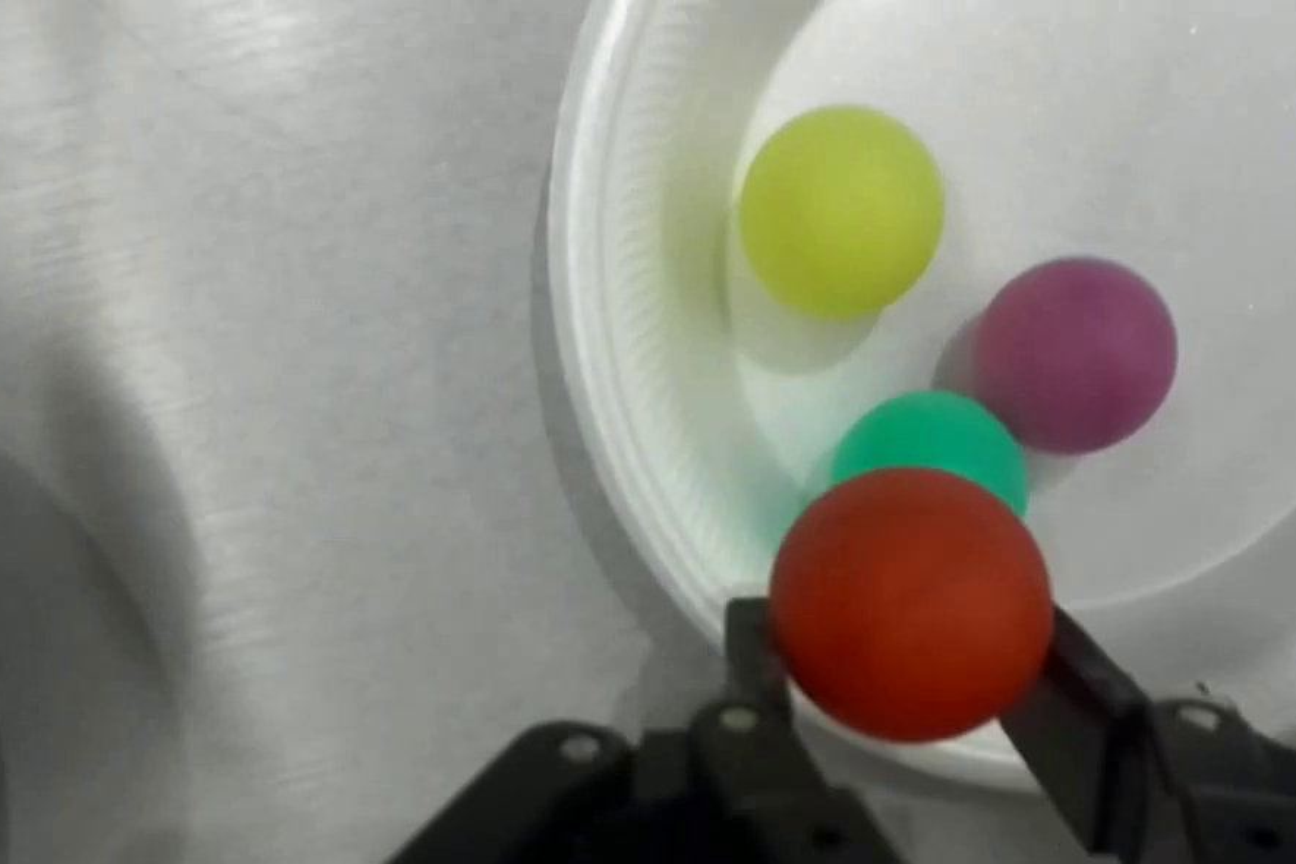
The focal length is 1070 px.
Operator: If a line-scan sensor read this frame column by column starting from the left edge, which would it capture first, the yellow ball at pixel 844,199 or the purple ball at pixel 1078,349?
Robot: the yellow ball
Operator: Suppose a robot drags the orange-red ball at pixel 910,580 a little to the left. Relative to the image, is that away from the centre or toward the centre?
Robot: toward the centre
Operator: Looking from the camera, where would a wedge on the purple ball at pixel 1078,349 stop it from drifting sideways into the yellow ball at pixel 844,199, left or right?
Robot: left
Operator: Sorting the image centre and the orange-red ball at pixel 910,580 by x ascending, which comes first, the object or the centre?
Robot: the centre
